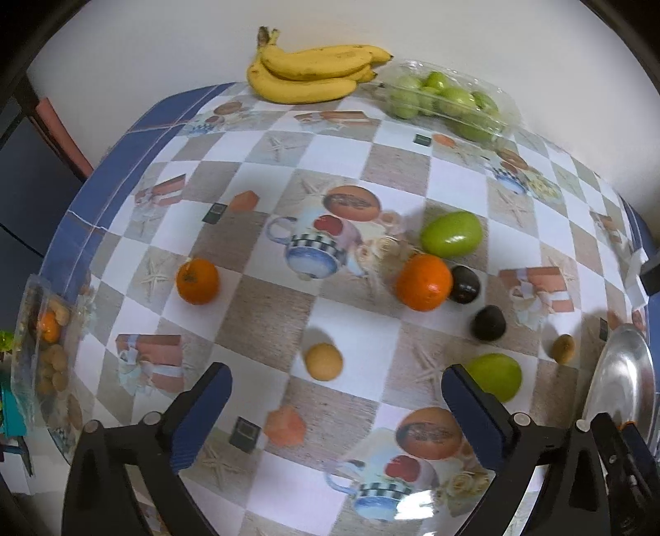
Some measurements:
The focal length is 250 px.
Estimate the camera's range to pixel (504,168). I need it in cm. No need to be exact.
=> 23
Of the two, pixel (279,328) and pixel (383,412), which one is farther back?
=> pixel (279,328)
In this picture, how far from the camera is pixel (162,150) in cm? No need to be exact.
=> 28
